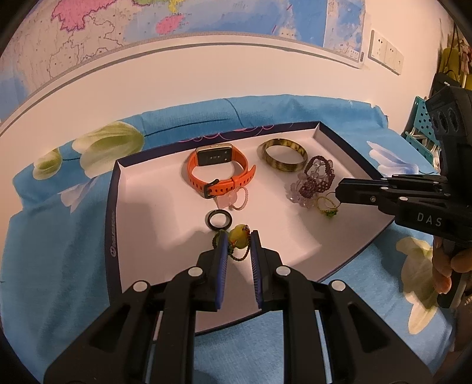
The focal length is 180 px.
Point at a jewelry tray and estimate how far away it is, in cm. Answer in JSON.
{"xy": [158, 232], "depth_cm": 15.1}
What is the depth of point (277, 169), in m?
0.213
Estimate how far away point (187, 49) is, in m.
0.190
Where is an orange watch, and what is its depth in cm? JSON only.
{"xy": [218, 154], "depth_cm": 20.4}
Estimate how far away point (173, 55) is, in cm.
18.9
